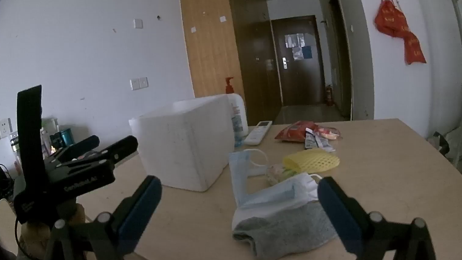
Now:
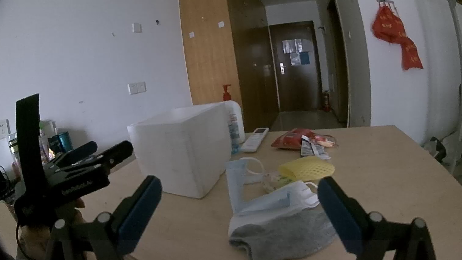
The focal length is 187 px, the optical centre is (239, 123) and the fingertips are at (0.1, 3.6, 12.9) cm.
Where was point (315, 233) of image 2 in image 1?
[320, 226]
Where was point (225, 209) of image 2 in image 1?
[229, 202]
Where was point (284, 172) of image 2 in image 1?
[289, 164]
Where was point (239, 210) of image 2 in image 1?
[242, 203]
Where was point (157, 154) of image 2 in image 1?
[158, 147]
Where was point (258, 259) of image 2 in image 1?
[263, 253]
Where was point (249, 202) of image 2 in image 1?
[253, 195]
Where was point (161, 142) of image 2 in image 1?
[163, 135]
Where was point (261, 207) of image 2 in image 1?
[265, 200]
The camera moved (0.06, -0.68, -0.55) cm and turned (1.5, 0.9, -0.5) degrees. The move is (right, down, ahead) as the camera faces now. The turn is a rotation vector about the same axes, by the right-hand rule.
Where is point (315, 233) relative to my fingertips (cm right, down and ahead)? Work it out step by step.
In image 1: (320, 226)
Lens distortion: too large to triangulate
Depth: about 20.3 cm
Right of the camera: about 10.2 cm
Down from the camera: about 14.7 cm
From the fingertips = (right, down, depth) - fingertips = (10.2, 14.7, 20.3) - (0.1, 3.6, 12.9) = (10.1, 11.1, 7.4) cm
Between the fingers? no
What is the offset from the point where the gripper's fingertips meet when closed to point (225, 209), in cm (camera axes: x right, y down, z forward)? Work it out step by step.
In image 1: (229, 202)
Lens distortion: small
With the camera's turn undone = (229, 202) rotated by (-1.5, -0.9, 0.5) degrees = (225, 208)
Shift in y = 208 - 209 = -1 px, too small to triangulate
Depth: about 29.9 cm
Right of the camera: about -2.3 cm
Down from the camera: about 14.9 cm
From the fingertips = (right, down, depth) - fingertips = (-2.3, 14.9, 29.9) - (0.1, 3.6, 12.9) = (-2.4, 11.3, 17.0) cm
Between the fingers? no
